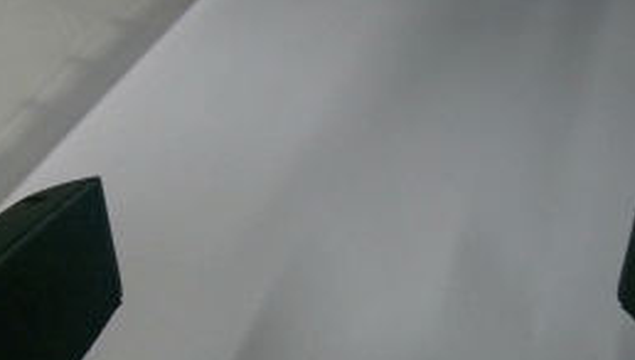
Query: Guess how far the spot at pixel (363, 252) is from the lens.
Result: 14.6 centimeters
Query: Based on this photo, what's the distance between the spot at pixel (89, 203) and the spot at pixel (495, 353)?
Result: 9.6 centimeters
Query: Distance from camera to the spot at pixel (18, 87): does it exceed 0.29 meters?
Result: no
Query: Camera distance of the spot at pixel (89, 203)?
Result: 8.8 centimeters
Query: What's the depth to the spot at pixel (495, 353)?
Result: 12.5 centimeters
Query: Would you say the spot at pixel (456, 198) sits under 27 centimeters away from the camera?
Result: yes
